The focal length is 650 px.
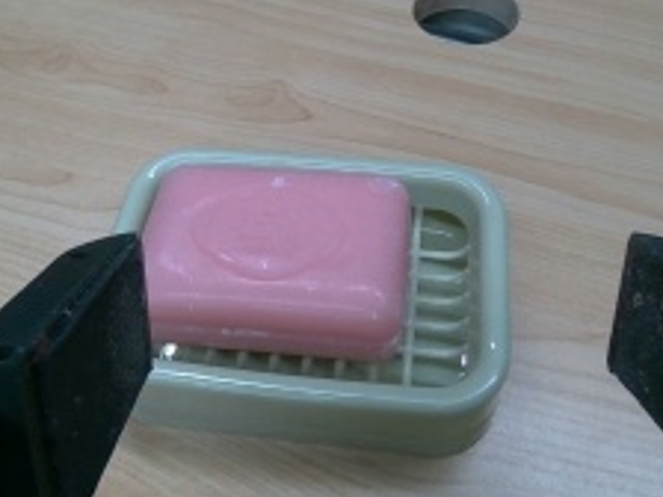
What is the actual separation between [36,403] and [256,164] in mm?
152

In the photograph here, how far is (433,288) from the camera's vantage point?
202 millimetres

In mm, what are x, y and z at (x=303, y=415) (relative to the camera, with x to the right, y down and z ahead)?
(-8, 46, 176)

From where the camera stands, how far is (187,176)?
0.199m

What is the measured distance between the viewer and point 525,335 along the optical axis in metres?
0.210

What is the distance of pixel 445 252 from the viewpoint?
209 mm

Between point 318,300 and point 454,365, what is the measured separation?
0.142ft

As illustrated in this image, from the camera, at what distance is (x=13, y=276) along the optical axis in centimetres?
23.0

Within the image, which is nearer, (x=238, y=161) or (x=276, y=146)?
(x=238, y=161)

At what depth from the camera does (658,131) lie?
0.842 feet

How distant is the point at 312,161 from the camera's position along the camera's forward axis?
0.211 m

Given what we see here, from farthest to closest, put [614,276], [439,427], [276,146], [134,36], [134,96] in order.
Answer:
[134,36] → [134,96] → [276,146] → [614,276] → [439,427]

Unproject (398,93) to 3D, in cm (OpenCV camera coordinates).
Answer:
(2.8, -6.6, 27.4)

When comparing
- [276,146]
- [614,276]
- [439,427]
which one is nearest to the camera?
[439,427]

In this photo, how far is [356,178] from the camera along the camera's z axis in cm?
19.3

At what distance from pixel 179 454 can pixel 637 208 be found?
0.181m

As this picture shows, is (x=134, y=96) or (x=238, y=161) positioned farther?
(x=134, y=96)

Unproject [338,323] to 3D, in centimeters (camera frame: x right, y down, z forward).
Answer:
(0.2, 2.0, 17.1)

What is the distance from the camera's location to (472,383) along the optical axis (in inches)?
6.61

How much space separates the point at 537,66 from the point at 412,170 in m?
0.110

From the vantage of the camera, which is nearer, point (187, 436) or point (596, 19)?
point (187, 436)

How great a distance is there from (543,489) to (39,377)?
0.517 feet

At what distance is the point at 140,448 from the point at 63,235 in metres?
0.090
